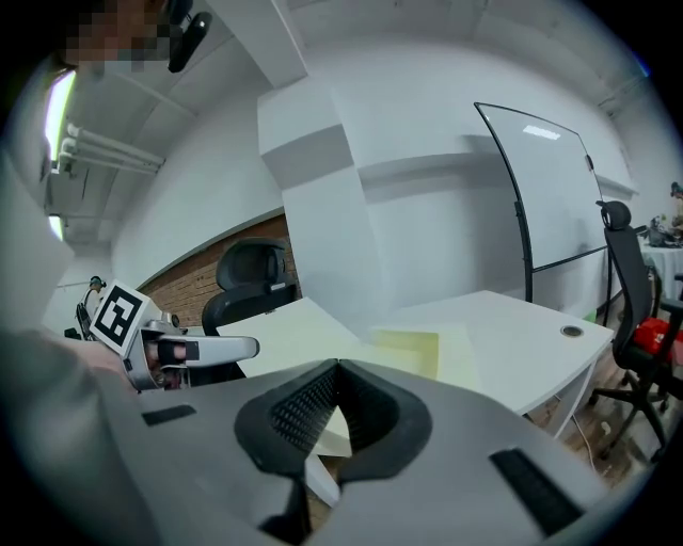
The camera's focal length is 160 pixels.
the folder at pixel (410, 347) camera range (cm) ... 36
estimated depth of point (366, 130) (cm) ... 68
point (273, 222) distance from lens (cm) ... 95
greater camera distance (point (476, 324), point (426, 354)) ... point (476, 324)
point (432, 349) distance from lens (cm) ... 32
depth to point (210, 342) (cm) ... 13
